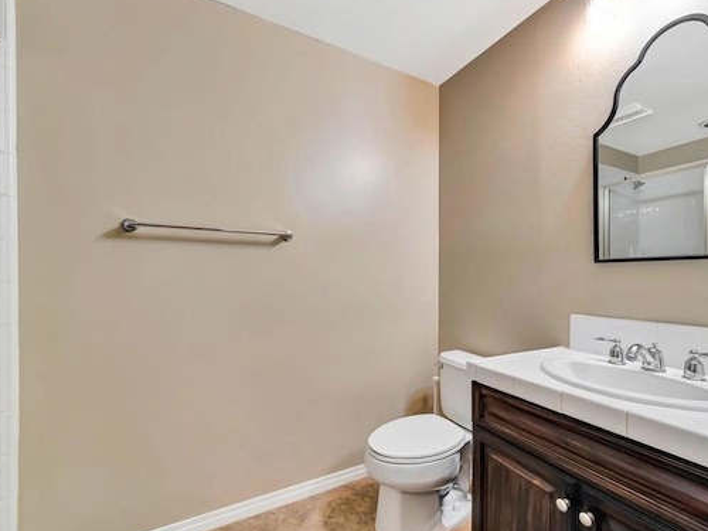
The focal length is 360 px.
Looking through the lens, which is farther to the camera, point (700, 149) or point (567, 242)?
point (567, 242)

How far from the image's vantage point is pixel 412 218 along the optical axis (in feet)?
6.91

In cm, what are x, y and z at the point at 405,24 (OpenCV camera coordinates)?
(25, -114, 166)

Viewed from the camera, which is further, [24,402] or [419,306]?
[419,306]

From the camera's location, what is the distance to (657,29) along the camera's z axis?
119 cm

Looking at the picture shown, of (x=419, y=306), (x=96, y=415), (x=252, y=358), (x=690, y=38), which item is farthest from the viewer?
(x=419, y=306)

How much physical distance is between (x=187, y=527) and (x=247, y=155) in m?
1.62

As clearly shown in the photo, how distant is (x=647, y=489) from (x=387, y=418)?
1391mm

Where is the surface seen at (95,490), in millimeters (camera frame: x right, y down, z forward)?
(-976, 849, 1362)

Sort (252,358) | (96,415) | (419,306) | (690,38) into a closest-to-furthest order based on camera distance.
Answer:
(690,38) < (96,415) < (252,358) < (419,306)

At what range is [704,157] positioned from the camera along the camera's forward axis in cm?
109

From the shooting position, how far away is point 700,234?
1.09 m

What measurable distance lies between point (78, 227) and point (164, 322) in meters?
0.47

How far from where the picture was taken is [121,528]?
141 cm

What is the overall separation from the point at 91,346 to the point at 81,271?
28 centimetres

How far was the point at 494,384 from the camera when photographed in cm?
112

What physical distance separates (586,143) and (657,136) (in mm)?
223

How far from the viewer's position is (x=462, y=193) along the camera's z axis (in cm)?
200

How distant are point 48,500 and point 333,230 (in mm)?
1527

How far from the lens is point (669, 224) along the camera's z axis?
46.1 inches

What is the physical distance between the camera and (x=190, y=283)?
4.97ft

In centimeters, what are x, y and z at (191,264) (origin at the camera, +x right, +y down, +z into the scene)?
(-69, -1, 152)

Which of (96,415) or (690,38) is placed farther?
(96,415)
